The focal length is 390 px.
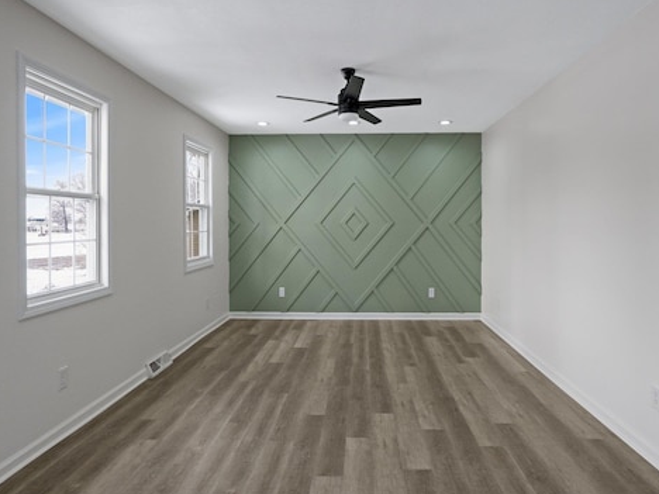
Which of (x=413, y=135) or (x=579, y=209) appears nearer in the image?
(x=579, y=209)

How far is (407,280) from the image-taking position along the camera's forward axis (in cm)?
551

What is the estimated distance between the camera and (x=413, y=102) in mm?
3120

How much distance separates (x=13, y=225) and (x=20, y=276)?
0.29 m

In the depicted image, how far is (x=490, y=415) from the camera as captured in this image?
275cm

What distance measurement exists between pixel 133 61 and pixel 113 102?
14.0 inches

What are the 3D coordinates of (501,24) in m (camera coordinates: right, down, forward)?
(1.09, -1.41, 2.34)

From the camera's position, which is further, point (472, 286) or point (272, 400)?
point (472, 286)

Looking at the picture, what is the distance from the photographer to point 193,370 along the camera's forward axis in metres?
3.76

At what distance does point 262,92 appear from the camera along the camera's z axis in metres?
3.73

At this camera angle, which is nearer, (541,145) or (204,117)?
(541,145)

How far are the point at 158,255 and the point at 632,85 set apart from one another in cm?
396

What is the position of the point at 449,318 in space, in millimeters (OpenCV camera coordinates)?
(1718, 1004, 5471)

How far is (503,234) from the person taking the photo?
457cm

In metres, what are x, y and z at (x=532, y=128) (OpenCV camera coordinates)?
(2.01, -1.17, 3.67)

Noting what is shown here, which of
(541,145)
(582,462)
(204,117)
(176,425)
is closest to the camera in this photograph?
(582,462)

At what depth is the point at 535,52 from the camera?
2.71 meters

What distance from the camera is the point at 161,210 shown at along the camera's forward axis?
3871 millimetres

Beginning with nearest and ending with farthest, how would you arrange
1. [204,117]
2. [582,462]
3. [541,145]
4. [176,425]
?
[582,462], [176,425], [541,145], [204,117]

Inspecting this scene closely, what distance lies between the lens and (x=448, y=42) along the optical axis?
2.61 metres

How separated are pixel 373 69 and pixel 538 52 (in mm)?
1234

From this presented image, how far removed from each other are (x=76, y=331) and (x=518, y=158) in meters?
4.23

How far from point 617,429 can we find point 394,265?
3.33 m
